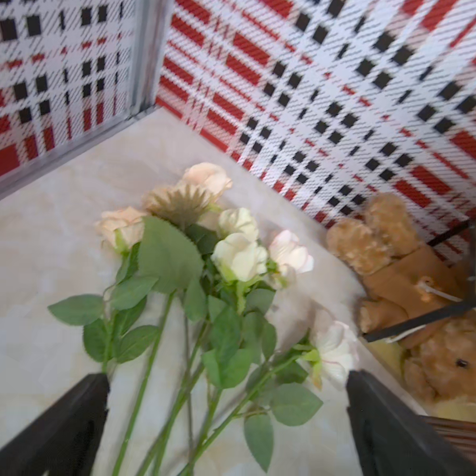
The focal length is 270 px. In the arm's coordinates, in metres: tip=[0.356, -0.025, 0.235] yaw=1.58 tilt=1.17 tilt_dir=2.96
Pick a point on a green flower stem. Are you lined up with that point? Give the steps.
Green flower stem: at (123, 448)
Going straight down, the gripper lands at: (134, 430)
Gap right in the image ≈ -0.008 m
Gap up in the image ≈ -0.014 m
Image right, in the arm's axes = (cos(yaw), sin(yaw)) = (cos(1.58), sin(1.58)) = (-0.009, 1.000)
Image up, in the arm's axes = (-sin(yaw), cos(yaw)) = (-1.000, -0.009)
Move = gap right · image right + gap up · image up = -0.008 · (-0.009, 1.000) + (-0.014) · (-1.000, -0.009) = (0.014, -0.008) m
New position = tip + move = (0.356, -0.025) + (0.014, -0.008) = (0.370, -0.033) m
Distance to move = √(0.014² + (-0.008)²) = 0.016 m
Lined up (within 0.02 m)? 0.016 < 0.02, so yes
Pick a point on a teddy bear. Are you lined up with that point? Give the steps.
Teddy bear: at (456, 367)
Going straight down, the gripper lands at: (134, 430)
Gap right in the image ≈ 0.395 m
Gap up in the image ≈ 0.067 m
Image right, in the arm's axes = (cos(yaw), sin(yaw)) = (cos(1.58), sin(1.58)) = (-0.009, 1.000)
Image up, in the arm's axes = (-sin(yaw), cos(yaw)) = (-1.000, -0.009)
Move = gap right · image right + gap up · image up = 0.395 · (-0.009, 1.000) + 0.067 · (-1.000, -0.009) = (-0.071, 0.394) m
New position = tip + move = (0.356, -0.025) + (-0.071, 0.394) = (0.285, 0.369) m
Distance to move = √((-0.071)² + 0.394²) = 0.400 m
Lined up (within 0.02 m)? 0.400 ≥ 0.02, so no
